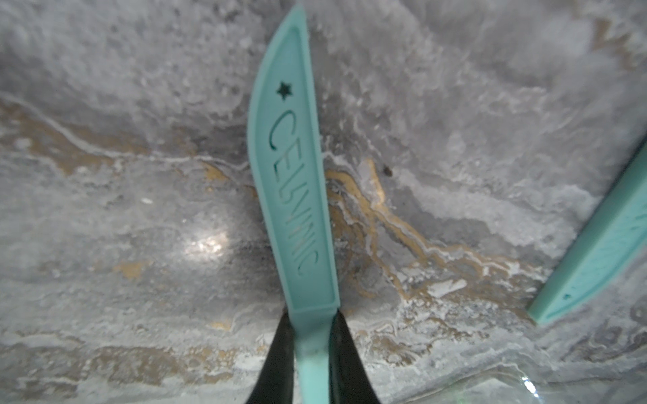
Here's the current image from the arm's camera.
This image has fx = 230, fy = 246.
Seen from the camera, pixel <60, 317> lies at a depth of 75 millimeters.
The distance from the camera to pixel <86, 289> is 71 millimeters.
In camera coordinates, pixel <510, 189> has a depth of 70 millimeters.
